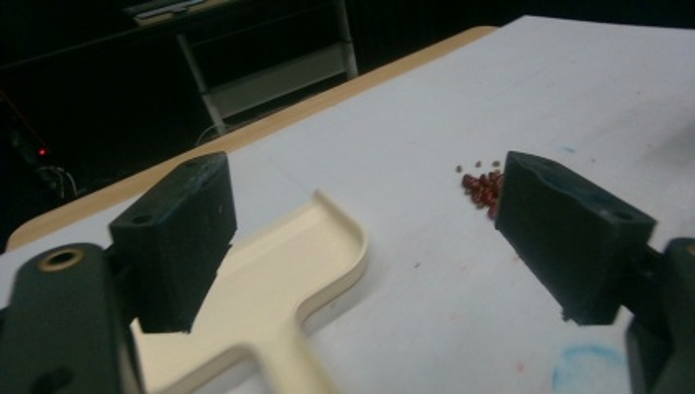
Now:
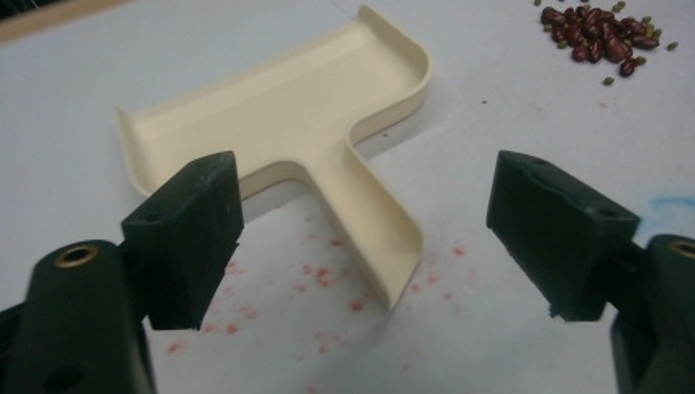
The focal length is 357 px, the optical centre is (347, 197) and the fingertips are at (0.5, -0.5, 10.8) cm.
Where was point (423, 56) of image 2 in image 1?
[359, 229]
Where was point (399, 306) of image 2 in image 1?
out of view
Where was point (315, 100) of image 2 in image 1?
[274, 278]
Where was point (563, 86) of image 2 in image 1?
[482, 243]
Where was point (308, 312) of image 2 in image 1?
out of view
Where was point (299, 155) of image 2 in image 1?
[252, 337]
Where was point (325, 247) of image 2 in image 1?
out of view
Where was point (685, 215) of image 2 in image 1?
[593, 364]
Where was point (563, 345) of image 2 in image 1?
out of view
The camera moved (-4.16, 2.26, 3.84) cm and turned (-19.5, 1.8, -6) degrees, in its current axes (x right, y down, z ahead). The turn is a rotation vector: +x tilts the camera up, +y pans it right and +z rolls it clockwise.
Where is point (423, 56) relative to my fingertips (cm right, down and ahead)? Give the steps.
In image 1: (359, 229)
Lens distortion: small
Corrected for the turn = (359, 229) rotated by (19.5, -1.8, 6) degrees = (351, 106)
Shift in x = 351 − 423 = -72 px
Pixels from centre = 351 − 347 = 4 px
Depth = (focal length × move right − pixels from centre × move ahead) / shift = (357 × (-4.16) − 4 × 3.84) / (-72) = (-1485.12 − 15.36) / (-72) = -1500.48 / (-72) = 20.8 cm
Right of the camera = (x − centre x) × depth / focal length = (423 − 347) × 20.8 / 357 = 4.4 cm
Down from the camera = (y − centre y) × depth / focal length = (56 − 197) × 20.8 / 357 = -8.2 cm
Offset = (right, down, depth) − fingertips = (4.4, -8.2, 20.8) − (0.5, -0.5, 10.8) = (3.9, -7.7, 10.0) cm
Between the fingers? no
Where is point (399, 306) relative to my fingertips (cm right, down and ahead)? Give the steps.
In image 1: out of view, so can't triangulate
Estimated depth ≈ 14.8 cm
Right of the camera = (x − centre x) × depth / focal length = (399 − 347) × 14.8 / 357 = 2.2 cm
Down from the camera = (y − centre y) × depth / focal length = (306 − 197) × 14.8 / 357 = 4.5 cm
Offset = (right, down, depth) − fingertips = (2.2, 4.5, 14.8) − (0.5, -0.5, 10.8) = (1.7, 5.0, 4.0) cm
Between the fingers? no
